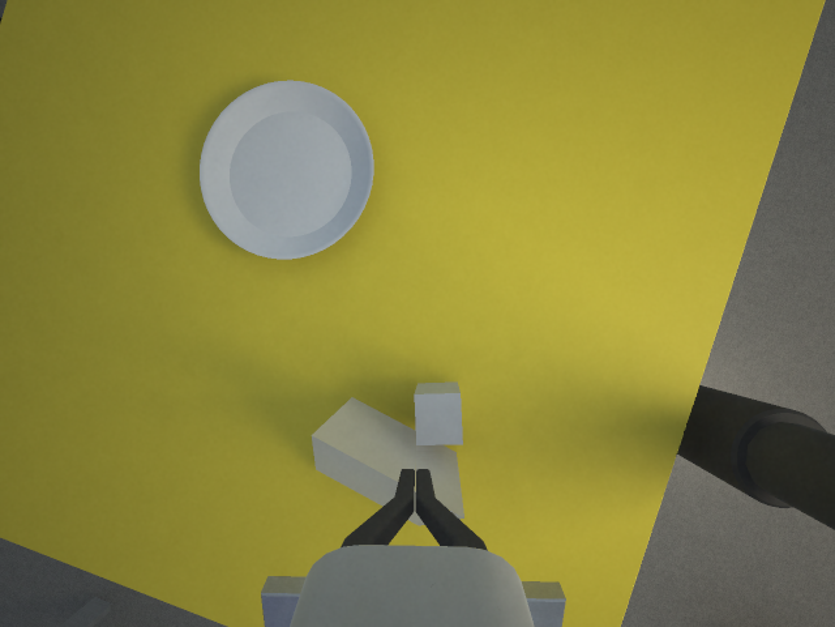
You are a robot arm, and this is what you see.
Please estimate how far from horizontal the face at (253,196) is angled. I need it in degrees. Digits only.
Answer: 0
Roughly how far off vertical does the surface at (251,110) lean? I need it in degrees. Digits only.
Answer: 65
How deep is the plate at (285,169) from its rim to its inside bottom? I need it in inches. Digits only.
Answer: 0.4
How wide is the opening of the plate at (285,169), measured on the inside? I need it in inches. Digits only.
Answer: 6.9
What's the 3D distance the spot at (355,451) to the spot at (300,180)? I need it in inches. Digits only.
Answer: 10.7
